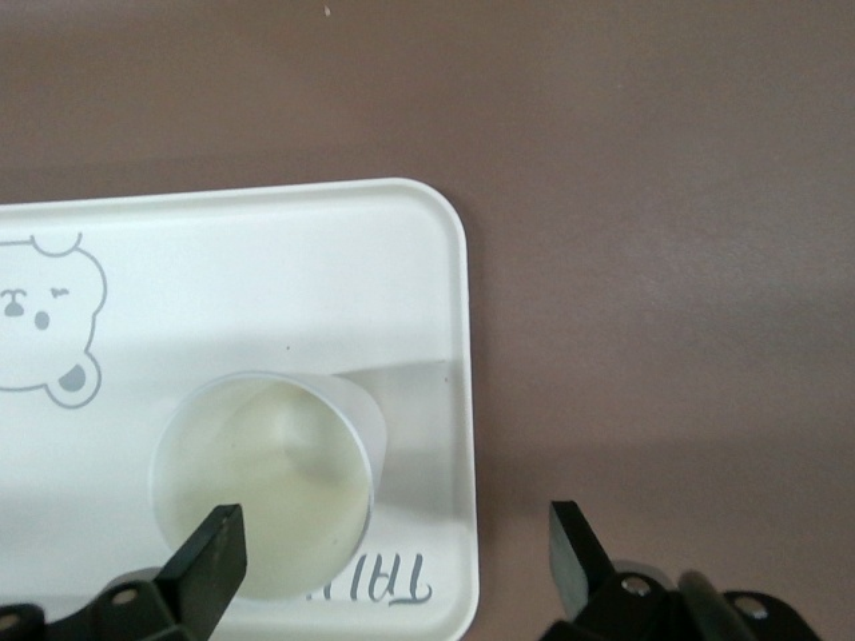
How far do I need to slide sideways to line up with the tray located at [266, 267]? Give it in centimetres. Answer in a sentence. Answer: The lateral move that lines the hand up with the tray located at [266, 267] is 6.9cm to the left.
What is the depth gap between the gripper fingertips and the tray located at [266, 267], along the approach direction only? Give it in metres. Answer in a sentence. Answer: Along the tool axis, the tray located at [266, 267] sits beyond the tool tip by 0.100m.
